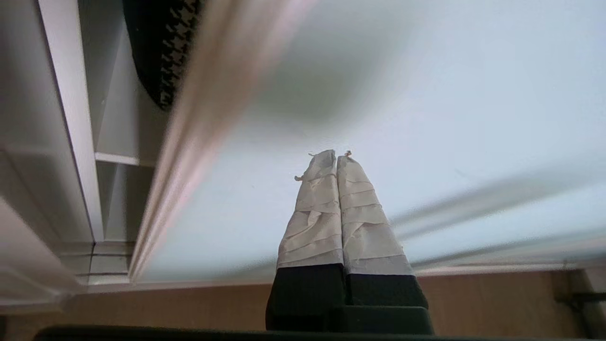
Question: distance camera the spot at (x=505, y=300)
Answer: 150 cm

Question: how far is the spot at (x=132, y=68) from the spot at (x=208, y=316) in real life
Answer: 68 cm

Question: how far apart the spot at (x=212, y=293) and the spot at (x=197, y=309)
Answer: 5 cm

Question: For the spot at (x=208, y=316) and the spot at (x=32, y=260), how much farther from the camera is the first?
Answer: 45 cm

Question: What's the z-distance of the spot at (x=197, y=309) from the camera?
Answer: 82 cm

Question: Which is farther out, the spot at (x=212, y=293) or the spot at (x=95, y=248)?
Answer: the spot at (x=212, y=293)

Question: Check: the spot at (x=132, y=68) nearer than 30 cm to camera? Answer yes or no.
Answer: no

